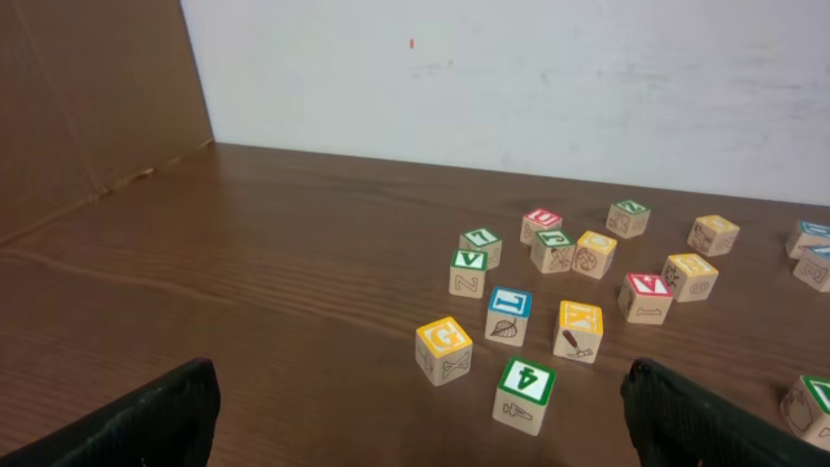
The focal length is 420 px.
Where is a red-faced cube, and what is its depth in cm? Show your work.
Location: (646, 296)
Edges: (645, 274), (645, 323)
Span in pixels = 323 - 274 = 49 px
Physical span ≈ 4.0 cm
Distance = focal length * physical span / span in pixels = 420 * 4.0 / 49 = 34.3 cm
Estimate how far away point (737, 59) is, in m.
0.480
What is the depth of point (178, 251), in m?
0.436
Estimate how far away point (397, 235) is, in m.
0.463
